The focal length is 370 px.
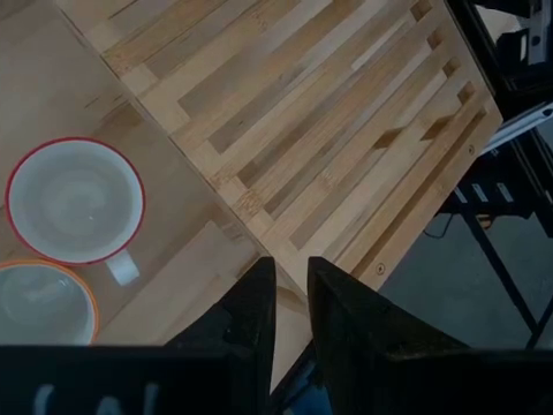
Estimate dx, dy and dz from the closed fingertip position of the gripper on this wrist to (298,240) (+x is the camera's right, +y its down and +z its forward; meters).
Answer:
(0.009, 0.002, 0.140)

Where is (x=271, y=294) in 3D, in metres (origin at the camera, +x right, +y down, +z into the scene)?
(-0.001, 0.019, 0.081)

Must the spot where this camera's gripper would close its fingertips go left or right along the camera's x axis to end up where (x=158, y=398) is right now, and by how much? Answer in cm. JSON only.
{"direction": "left", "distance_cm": 1.7}

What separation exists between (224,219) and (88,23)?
0.784 ft

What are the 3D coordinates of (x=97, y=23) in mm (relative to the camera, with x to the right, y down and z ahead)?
(-93, -95, 189)

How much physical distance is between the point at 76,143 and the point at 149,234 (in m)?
0.14

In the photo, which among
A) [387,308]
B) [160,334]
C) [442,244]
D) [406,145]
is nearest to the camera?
[387,308]

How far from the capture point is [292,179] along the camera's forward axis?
0.809 ft

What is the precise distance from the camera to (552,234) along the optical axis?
68.4 cm

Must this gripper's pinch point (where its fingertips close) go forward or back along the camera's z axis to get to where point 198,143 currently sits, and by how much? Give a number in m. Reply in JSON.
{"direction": "forward", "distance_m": 0.106}

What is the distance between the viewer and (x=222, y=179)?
222 millimetres

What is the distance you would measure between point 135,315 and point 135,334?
0.02 m

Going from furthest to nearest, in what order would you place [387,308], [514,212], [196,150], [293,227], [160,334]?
[514,212] → [160,334] → [293,227] → [196,150] → [387,308]

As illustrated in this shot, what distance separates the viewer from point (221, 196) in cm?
22.3

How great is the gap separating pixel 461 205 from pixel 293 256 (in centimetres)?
64.4

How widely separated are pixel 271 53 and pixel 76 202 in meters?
0.21

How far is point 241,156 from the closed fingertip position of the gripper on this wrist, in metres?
0.13

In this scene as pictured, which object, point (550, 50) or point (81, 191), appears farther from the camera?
point (81, 191)

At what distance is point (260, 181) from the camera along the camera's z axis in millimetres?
235

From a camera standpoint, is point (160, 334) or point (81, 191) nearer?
point (81, 191)

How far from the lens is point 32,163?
232 millimetres

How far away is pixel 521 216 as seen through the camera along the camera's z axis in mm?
687

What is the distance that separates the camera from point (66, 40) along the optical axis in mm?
325

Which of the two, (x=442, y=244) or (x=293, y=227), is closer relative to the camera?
(x=293, y=227)

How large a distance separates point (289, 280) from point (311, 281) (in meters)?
0.15

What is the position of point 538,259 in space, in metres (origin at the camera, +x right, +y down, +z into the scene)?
(1.454, 0.292, 2.106)

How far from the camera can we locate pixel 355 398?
0.228ft
